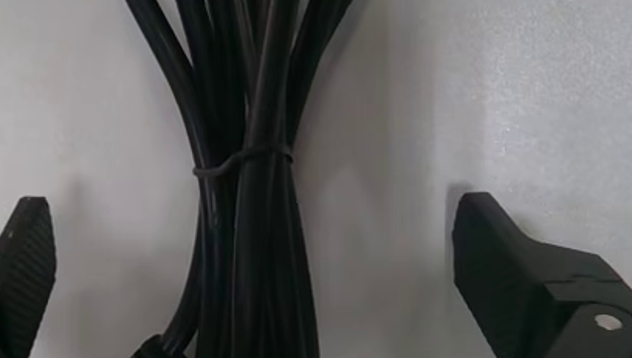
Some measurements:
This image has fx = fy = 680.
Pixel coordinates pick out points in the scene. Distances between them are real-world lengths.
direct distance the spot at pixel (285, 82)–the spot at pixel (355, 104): 2.4 cm.
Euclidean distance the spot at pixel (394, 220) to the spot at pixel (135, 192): 6.8 cm.
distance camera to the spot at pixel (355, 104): 16.5 cm.
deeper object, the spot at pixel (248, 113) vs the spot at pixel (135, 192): The spot at pixel (135, 192).
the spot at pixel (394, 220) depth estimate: 16.9 cm.
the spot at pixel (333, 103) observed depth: 16.5 cm.
